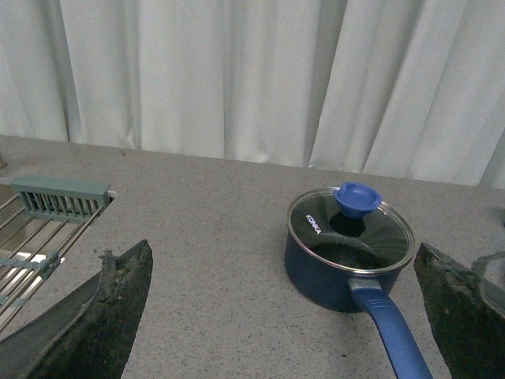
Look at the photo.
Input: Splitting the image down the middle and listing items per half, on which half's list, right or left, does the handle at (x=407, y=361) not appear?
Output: left
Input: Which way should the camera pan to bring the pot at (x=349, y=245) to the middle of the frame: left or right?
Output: right
